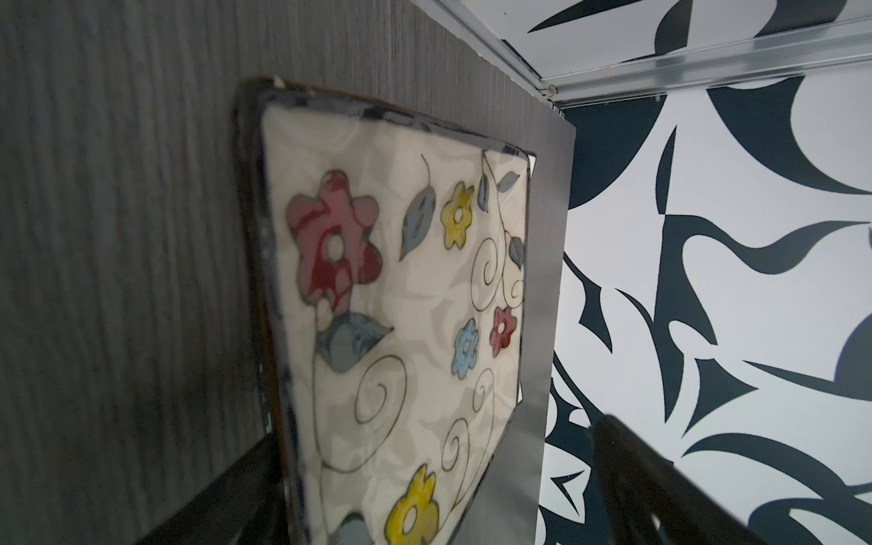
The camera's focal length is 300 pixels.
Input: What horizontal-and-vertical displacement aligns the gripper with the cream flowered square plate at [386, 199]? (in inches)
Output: left by 0.9 in, up by 2.1 in
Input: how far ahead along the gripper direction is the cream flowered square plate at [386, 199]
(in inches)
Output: around 2.2 in
